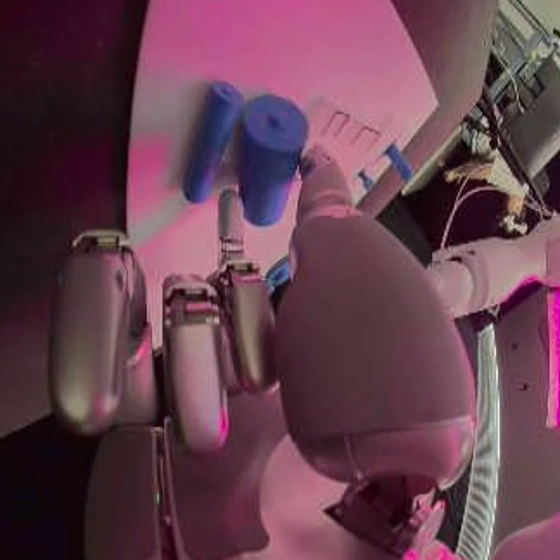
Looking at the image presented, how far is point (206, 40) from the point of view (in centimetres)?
6.5

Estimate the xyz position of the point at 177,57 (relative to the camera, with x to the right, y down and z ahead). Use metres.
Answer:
(-0.038, -0.064, 0.064)

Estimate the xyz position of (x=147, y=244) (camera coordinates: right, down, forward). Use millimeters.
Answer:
(-85, -17, 134)

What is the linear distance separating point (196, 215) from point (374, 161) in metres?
0.23

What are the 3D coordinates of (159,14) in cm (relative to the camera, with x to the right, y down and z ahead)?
(-4.0, -6.7, 4.8)

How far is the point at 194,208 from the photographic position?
0.14 metres

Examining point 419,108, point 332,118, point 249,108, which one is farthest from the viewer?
point 419,108

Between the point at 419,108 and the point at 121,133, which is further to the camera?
the point at 419,108

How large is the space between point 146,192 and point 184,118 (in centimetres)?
3.8

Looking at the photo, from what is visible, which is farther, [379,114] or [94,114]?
[379,114]

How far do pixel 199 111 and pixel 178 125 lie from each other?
0.01 metres

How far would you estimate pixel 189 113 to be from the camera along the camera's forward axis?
0.09 m

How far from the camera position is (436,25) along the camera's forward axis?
0.12 m

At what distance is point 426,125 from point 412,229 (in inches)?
89.11

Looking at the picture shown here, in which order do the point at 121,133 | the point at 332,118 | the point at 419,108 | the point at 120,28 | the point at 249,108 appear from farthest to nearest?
the point at 419,108 > the point at 332,118 > the point at 249,108 > the point at 121,133 > the point at 120,28

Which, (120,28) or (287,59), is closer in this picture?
(120,28)

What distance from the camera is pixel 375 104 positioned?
0.553ft

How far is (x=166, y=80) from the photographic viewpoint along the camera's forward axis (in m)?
0.07

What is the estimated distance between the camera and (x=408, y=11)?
0.325ft

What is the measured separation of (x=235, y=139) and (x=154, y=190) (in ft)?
0.16

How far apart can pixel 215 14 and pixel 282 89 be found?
5.3cm

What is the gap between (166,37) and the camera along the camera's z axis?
56 millimetres

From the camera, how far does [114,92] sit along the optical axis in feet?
0.20
